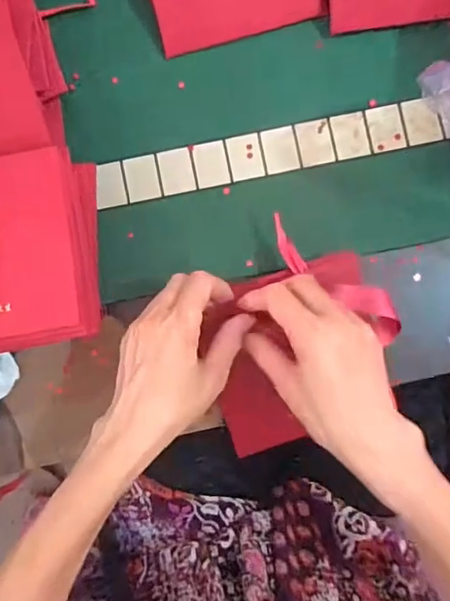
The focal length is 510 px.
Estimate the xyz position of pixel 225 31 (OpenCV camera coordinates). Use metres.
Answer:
(0.000, -0.238, 0.443)

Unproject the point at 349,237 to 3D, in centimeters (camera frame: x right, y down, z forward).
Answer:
(10.7, -5.6, 45.4)

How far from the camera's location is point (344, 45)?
0.441 m

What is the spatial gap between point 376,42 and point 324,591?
465mm

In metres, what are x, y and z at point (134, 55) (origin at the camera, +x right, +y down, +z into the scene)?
(-0.082, -0.219, 0.441)

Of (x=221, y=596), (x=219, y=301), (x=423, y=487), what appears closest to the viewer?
(x=423, y=487)

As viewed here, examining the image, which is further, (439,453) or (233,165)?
(439,453)

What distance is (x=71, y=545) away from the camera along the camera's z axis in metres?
0.329

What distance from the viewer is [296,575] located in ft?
1.499

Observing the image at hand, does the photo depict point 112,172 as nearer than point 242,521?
Yes

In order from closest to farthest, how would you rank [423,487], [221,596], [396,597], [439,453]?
[423,487]
[221,596]
[396,597]
[439,453]

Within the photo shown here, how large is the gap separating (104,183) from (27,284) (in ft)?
0.389

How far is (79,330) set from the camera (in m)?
0.380

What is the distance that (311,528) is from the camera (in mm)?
505

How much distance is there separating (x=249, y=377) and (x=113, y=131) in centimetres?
24.9

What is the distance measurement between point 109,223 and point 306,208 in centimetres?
17.3

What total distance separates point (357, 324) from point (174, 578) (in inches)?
10.52

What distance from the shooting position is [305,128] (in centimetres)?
44.9

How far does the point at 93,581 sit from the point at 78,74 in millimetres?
454

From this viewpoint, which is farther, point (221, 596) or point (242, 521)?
point (242, 521)

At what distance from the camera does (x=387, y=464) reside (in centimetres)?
34.0

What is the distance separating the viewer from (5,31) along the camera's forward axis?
1.173ft

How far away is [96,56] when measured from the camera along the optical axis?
1.439ft
